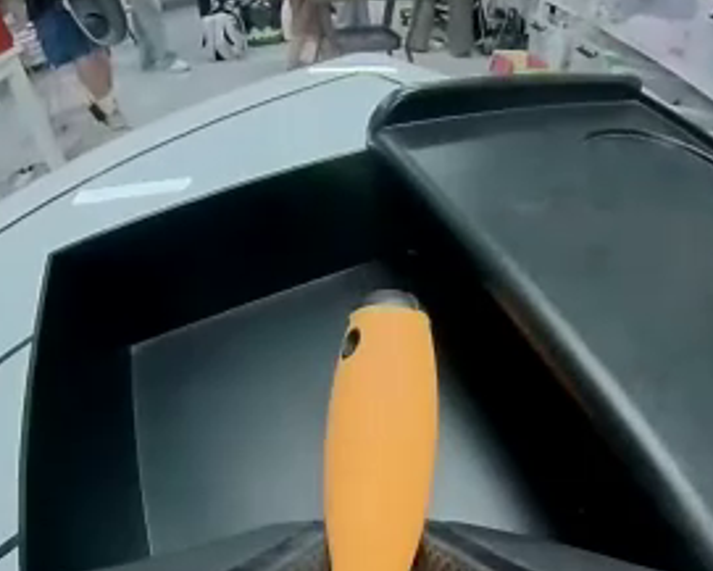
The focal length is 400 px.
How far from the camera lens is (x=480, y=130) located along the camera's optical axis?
131 mm

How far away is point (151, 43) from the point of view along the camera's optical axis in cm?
263.0

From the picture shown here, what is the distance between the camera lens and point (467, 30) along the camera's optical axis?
2645mm

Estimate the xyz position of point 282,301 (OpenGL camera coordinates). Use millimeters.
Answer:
(-33, -7, -177)

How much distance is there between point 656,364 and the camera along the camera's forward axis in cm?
7.2

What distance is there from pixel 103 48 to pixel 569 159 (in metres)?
2.559

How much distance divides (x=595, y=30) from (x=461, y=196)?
2477 millimetres

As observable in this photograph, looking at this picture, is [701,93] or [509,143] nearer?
[509,143]

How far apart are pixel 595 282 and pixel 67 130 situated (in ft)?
10.307

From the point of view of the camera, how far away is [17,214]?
0.808 ft

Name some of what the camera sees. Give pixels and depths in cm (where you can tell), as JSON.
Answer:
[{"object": "container", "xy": [77, 406]}, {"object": "screwdriver", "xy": [382, 480], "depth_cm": 7.9}]

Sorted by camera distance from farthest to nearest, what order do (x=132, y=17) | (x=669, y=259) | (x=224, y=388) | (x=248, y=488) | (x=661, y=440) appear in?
(x=132, y=17), (x=224, y=388), (x=248, y=488), (x=669, y=259), (x=661, y=440)

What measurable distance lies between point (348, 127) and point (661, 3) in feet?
6.142

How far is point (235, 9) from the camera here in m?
2.858

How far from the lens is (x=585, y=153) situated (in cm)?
12.3

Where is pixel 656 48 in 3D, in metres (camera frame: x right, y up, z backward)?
(1.246, 1.032, -1.316)

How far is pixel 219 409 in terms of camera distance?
0.474 ft

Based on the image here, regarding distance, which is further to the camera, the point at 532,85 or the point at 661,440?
the point at 532,85
